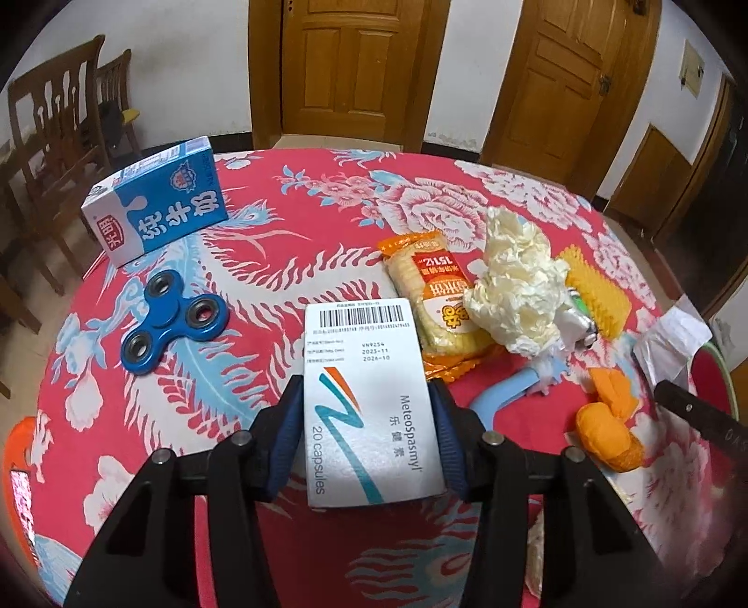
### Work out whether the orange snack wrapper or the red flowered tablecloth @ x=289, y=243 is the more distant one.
The red flowered tablecloth

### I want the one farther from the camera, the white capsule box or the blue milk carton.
The blue milk carton

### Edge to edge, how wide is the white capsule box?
Approx. 1.9 inches

